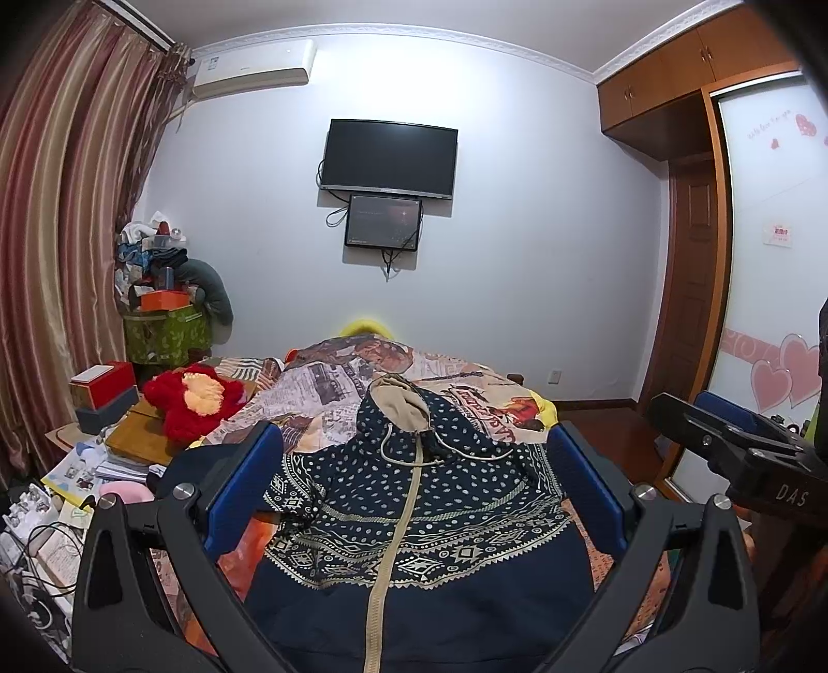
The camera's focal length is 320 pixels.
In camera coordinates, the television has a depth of 1.59 m.
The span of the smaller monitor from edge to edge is 0.40 m.
